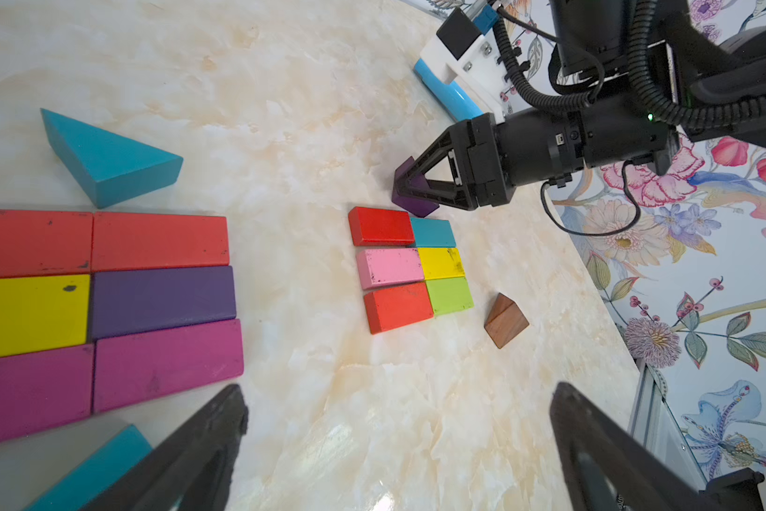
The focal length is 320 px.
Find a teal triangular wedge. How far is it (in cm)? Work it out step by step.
Pixel: (119, 167)
Edge pixels: (90, 198), (112, 133)
Apparent size = sqrt((112 - 90)^2 + (198 - 133)^2) = 69 px
Real size ≈ 3.3 cm
Depth = focal length * real size / apparent size = 320 * 3.3 / 69 = 15.3 cm
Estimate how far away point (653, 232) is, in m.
0.559
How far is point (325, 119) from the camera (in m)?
0.307
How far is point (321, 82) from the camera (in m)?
0.324
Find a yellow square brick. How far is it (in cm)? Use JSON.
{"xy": [440, 261], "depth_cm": 30.9}
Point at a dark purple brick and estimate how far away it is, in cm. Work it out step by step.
Pixel: (140, 300)
Edge pixels: (158, 269), (163, 328)
Apparent size = sqrt((163 - 158)^2 + (328 - 269)^2) = 59 px
Real size ≈ 2.9 cm
Depth = focal length * real size / apparent size = 320 * 2.9 / 59 = 15.7 cm
